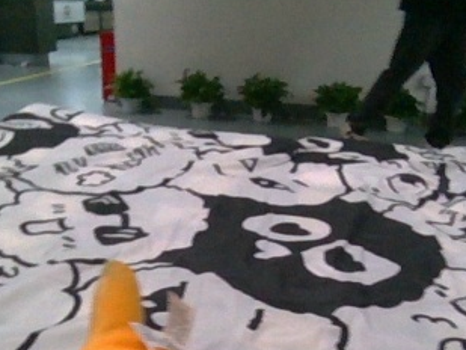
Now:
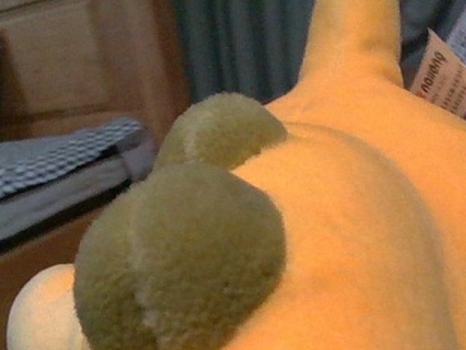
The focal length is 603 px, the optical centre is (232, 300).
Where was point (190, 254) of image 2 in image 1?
moved
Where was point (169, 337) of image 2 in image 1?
moved
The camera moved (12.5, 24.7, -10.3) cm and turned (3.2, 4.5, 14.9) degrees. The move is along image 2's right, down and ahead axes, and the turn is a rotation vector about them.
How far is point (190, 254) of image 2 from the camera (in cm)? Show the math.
In image 1: it moved, so can't triangulate
Depth ≈ 5.9 cm
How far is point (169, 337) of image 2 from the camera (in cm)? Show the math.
In image 1: it moved, so can't triangulate
Depth ≈ 6.0 cm
